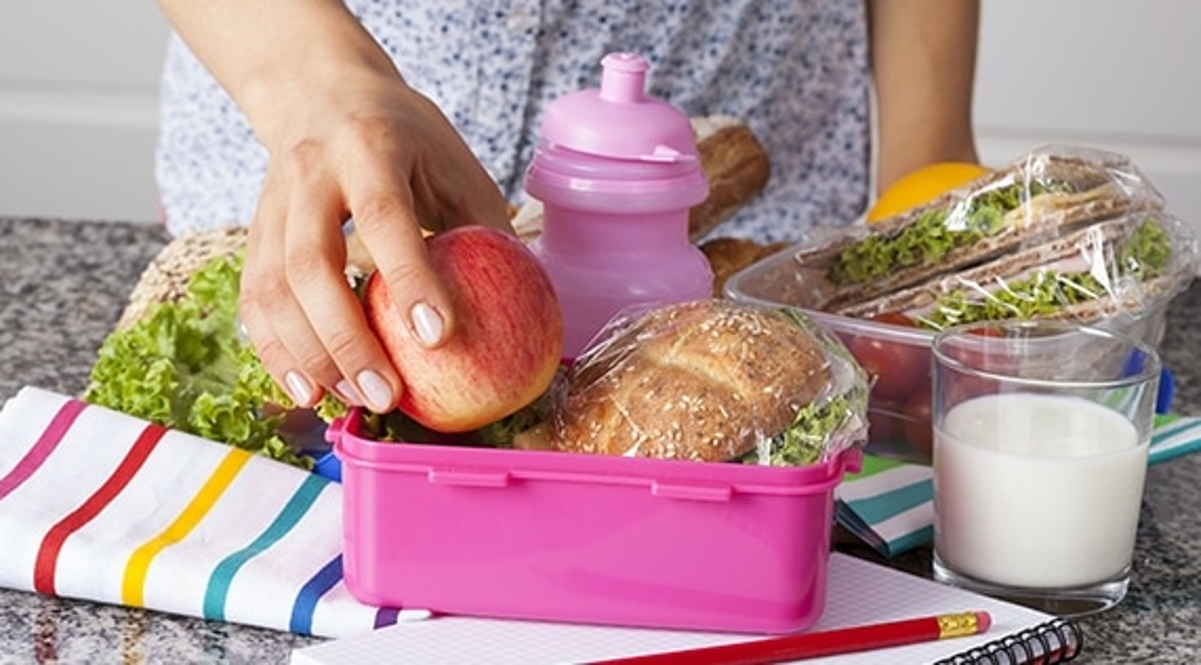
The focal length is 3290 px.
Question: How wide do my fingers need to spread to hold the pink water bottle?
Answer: It's about 6.8 cm across.

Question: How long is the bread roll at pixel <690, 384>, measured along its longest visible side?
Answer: I'd put the bread roll at pixel <690, 384> at 10.6 cm.

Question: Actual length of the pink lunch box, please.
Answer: It's 17.0 cm long.

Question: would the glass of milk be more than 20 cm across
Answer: No

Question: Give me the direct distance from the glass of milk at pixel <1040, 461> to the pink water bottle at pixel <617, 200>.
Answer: It comes to 19.8 cm.

